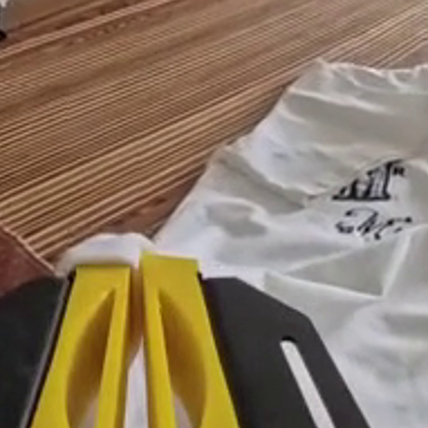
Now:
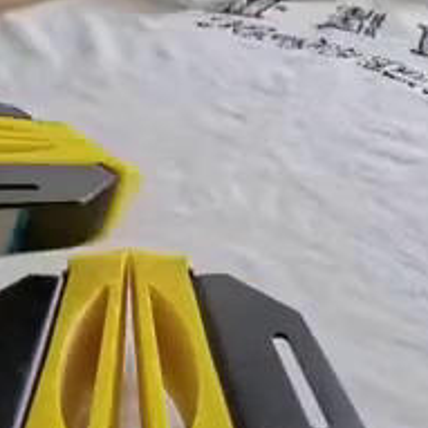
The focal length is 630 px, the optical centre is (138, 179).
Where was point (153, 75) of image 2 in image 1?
[347, 240]
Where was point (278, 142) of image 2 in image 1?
out of view
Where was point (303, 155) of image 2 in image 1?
out of view
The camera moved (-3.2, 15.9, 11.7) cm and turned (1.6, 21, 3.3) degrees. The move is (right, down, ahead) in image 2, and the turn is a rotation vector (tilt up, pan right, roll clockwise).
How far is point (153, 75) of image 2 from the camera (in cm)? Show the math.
Match in image 1: (347, 240)
Lens distortion: too large to triangulate
Depth by eye: about 51.9 cm
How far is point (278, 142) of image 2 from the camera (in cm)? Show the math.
Match in image 1: out of view, so can't triangulate
Depth by eye: about 43.1 cm
